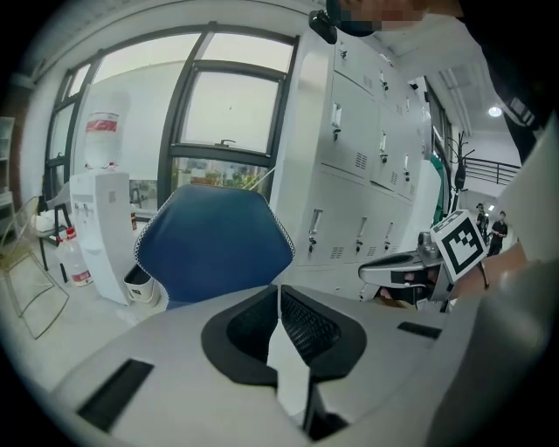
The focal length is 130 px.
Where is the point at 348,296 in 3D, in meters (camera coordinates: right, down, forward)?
(0.500, 0.539, 0.807)

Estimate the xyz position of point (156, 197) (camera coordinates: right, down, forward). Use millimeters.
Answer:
(-1097, -212, 927)

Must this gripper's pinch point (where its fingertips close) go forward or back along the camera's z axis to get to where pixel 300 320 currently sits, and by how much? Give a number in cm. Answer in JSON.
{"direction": "back", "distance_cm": 3.4}

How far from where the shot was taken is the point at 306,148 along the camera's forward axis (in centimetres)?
54.1

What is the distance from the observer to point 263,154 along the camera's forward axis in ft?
3.565

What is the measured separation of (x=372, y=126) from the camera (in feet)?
1.568

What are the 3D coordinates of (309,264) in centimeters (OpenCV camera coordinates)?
(14.7, 21.1, 61.0)

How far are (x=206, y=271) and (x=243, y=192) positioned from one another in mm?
280

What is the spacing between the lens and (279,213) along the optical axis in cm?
84.0

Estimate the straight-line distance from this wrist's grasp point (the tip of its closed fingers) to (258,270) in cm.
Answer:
34.1

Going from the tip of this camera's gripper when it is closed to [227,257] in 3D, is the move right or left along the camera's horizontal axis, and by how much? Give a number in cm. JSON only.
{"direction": "left", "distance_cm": 16.5}

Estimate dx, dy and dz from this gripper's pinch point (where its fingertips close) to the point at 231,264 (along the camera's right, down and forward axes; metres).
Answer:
(-0.158, 0.081, 0.279)

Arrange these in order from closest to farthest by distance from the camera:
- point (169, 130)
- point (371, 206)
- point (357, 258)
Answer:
point (371, 206) < point (357, 258) < point (169, 130)

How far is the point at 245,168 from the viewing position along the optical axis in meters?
1.160

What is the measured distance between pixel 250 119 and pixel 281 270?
1.225 m

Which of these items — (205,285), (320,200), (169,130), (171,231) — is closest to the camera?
(171,231)

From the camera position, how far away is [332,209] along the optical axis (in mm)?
551

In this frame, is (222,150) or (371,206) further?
(222,150)

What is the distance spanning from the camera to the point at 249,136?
40.59 inches

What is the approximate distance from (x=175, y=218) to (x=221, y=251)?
0.162 m

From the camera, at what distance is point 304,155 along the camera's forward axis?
0.554 metres

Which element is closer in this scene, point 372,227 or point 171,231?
point 171,231

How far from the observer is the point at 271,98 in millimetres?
951

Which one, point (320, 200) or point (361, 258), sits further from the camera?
point (361, 258)

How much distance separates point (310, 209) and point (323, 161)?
0.195 meters

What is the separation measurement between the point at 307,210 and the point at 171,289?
1.878ft

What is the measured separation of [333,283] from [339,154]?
0.683 meters
